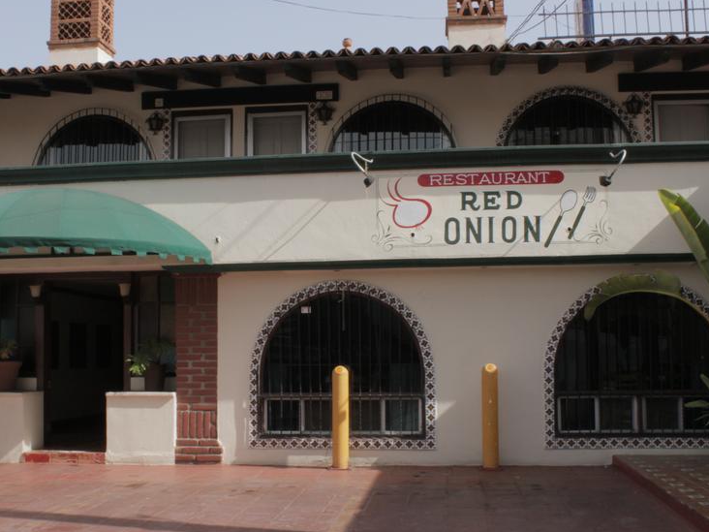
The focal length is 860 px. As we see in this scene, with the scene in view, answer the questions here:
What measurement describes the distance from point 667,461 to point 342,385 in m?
4.22

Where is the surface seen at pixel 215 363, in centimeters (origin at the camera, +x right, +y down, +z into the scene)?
(-196, 138, 1210)

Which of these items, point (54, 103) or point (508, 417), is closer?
point (508, 417)

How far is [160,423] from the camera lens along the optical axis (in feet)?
39.8

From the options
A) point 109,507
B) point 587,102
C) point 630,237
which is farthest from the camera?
point 587,102

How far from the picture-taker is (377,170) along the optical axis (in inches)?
466

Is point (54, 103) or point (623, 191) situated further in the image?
point (54, 103)

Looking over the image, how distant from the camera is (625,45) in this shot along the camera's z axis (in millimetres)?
12348

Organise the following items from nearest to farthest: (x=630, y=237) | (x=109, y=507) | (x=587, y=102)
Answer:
1. (x=109, y=507)
2. (x=630, y=237)
3. (x=587, y=102)

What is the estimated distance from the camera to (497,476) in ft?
35.9

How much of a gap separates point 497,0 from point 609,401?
6981 millimetres

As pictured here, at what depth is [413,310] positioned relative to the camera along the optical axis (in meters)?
11.9

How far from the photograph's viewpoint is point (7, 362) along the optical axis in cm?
1265

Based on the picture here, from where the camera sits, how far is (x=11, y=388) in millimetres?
12746

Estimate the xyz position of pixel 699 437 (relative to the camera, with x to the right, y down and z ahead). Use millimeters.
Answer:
(4569, 2272, 11587)

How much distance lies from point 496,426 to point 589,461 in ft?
4.61

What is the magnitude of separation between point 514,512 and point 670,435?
3681 mm

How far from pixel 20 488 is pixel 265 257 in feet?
14.1

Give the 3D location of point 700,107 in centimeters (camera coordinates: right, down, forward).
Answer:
(549, -252, 1395)

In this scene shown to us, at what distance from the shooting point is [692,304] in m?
10.8

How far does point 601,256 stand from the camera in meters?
11.4

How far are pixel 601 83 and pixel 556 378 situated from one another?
5.00 m
